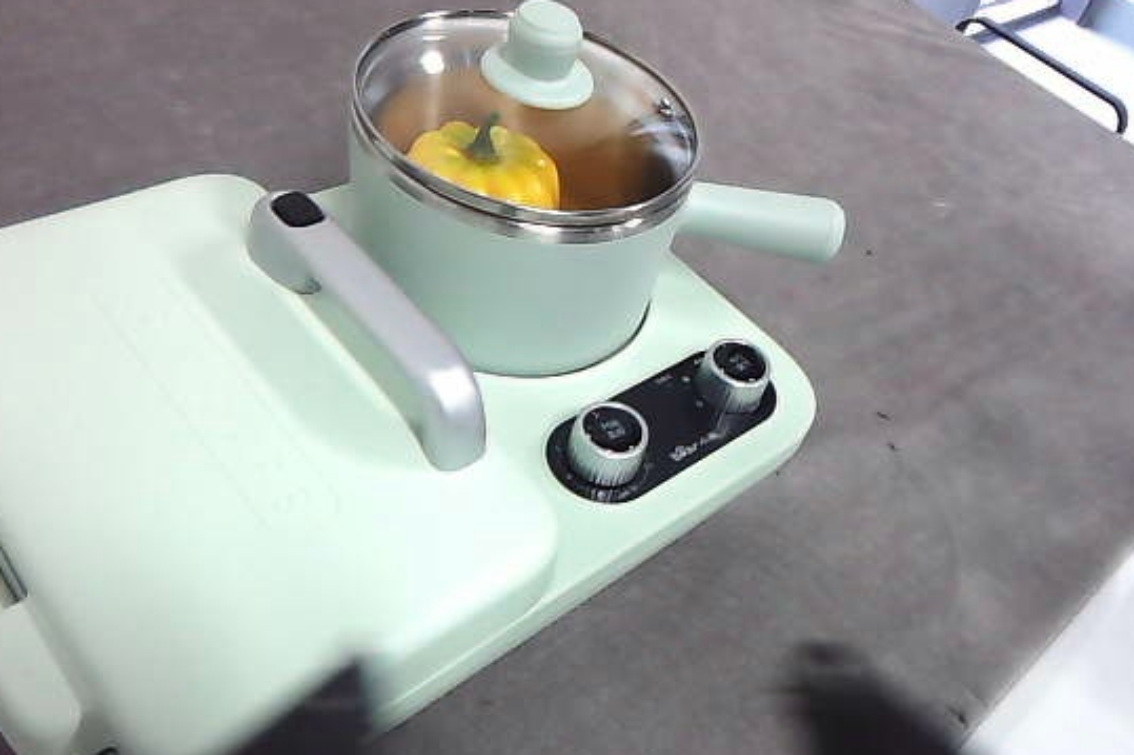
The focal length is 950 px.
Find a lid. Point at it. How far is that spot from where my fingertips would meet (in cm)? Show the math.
Where the fingertips would meet: pixel (597, 676), depth ≈ 12.3 cm
Lid: pixel (524, 93), depth ≈ 39.7 cm
Forward = object depth - fingertip depth = 39.7 - 12.3 = 27.4 cm
Right of the fingertips ≈ -2.8 cm
Down from the fingertips ≈ -17.6 cm
Distance = √(forward² + right² + down²) = √(27.4² + (-2.8)² + (-17.6)²) = 32.7 cm
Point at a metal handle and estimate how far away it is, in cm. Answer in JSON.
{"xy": [375, 331], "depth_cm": 35.0}
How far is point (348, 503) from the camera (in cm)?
34.2
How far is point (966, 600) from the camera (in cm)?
48.7
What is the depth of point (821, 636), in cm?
45.5
